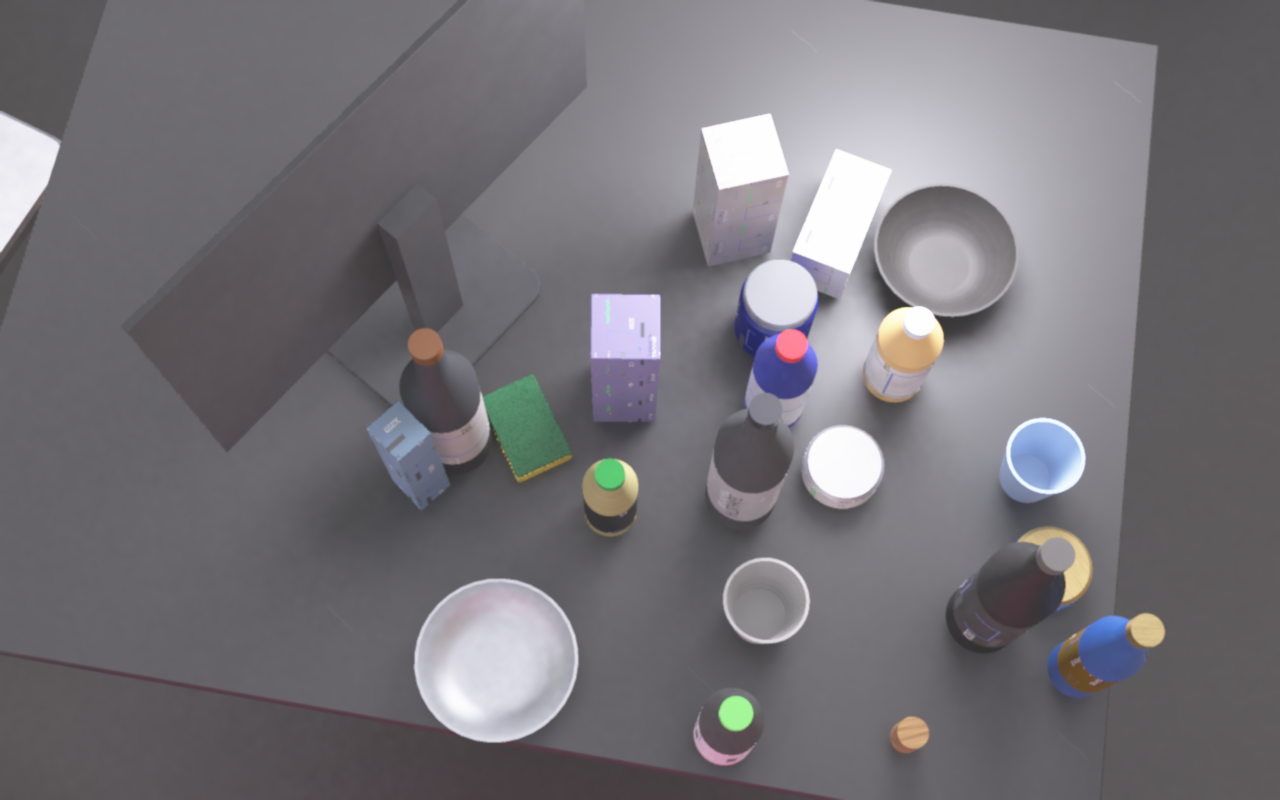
The distance separating the sponge seen at (x=526, y=428) and point (x=334, y=661) is roughly 0.31 metres.
Measured from the camera, the bottle seen at (x=784, y=373) is 1.56 metres away.
In camera coordinates, the sponge seen at (x=526, y=428) has a depth of 1.67 metres.
The box seen at (x=738, y=189) lies at roughly 1.59 metres from the camera.
The z-distance from the camera to point (x=1006, y=625) is 1.49 metres.
The camera depth at point (x=83, y=84) is 1.82 metres.
